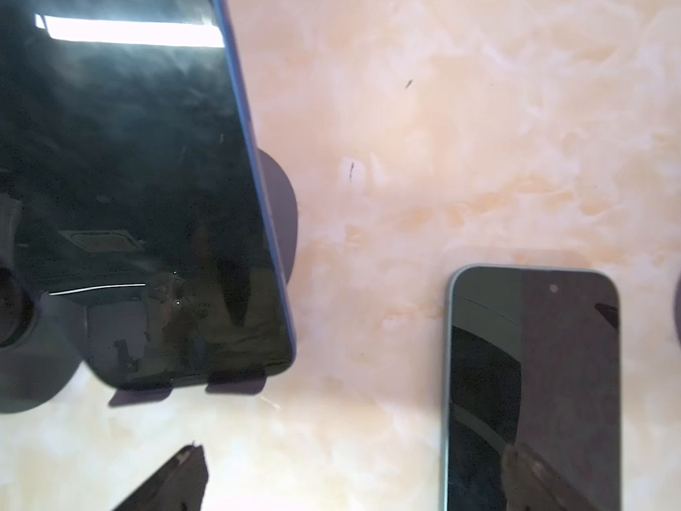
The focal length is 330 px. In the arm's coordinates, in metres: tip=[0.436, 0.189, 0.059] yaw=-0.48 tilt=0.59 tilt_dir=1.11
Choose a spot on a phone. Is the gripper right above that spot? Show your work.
Phone: pixel (92, 187)
Where the gripper would land: (349, 416)
Offset right in the picture ≈ -0.061 m
Offset up in the picture ≈ 0.069 m
Picture right, in the arm's axes = (cos(yaw), sin(yaw)) = (cos(-0.48), sin(-0.48)) = (0.887, -0.462)
Picture up, in the arm's axes = (-sin(yaw), cos(yaw)) = (0.462, 0.887)
Move = offset right * picture right + offset up * picture up = -0.061 * (0.887, -0.462) + 0.069 * (0.462, 0.887) = (-0.022, 0.089) m
Target = tip + move = (0.436, 0.189) + (-0.022, 0.089) = (0.414, 0.278) m
Distance to move = sqrt((-0.022)^2 + 0.089^2) = 0.092 m
Lined up (within 0.02 m)? 0.092 >= 0.02, so no
